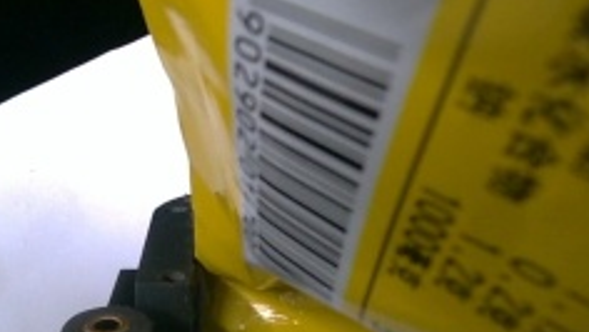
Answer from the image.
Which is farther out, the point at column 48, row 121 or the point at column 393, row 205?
point at column 48, row 121
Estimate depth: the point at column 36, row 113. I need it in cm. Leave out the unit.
35.9
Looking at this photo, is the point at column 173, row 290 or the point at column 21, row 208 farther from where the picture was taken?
point at column 21, row 208
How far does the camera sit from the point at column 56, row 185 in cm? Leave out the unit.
30.1
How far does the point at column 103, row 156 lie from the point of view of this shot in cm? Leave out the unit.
31.6
